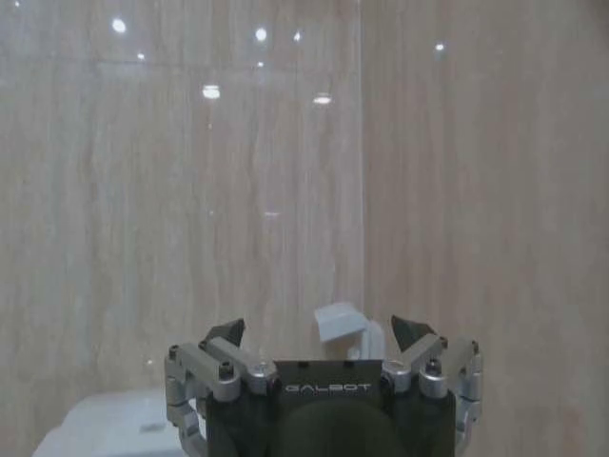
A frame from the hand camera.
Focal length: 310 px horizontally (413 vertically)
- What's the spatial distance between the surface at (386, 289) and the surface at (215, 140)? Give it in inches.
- about 19.7 inches
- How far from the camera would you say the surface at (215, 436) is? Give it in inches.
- about 4.7 inches
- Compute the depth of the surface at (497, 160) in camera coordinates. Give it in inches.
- about 14.0 inches
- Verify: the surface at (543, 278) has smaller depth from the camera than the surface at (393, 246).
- yes
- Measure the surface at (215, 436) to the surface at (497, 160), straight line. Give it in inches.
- about 14.5 inches
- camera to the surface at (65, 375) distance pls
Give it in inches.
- about 28.7 inches
